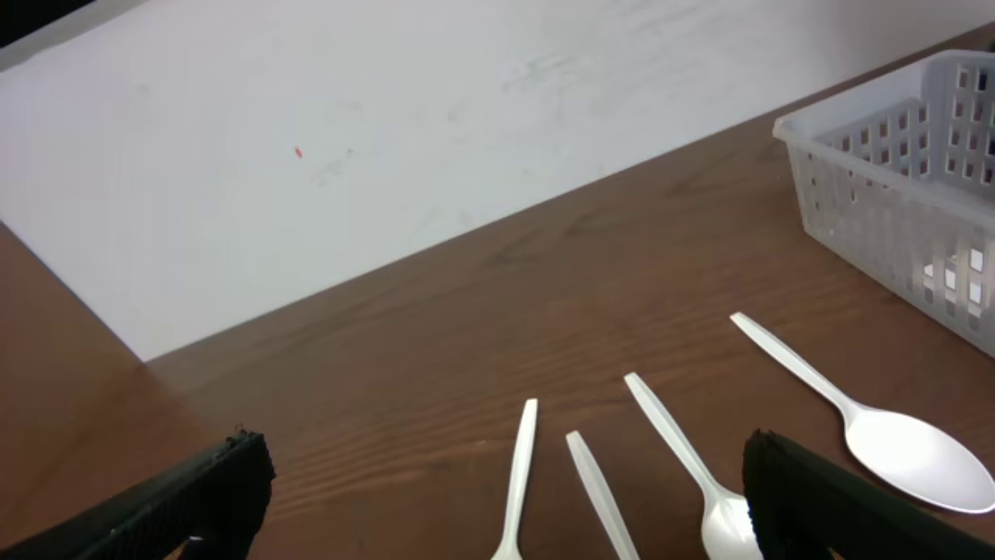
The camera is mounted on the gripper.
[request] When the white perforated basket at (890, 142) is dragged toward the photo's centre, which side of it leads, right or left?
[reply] left
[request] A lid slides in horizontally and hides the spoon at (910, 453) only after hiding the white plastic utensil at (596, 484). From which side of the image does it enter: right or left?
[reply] left
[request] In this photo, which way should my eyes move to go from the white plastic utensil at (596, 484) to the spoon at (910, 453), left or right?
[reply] right
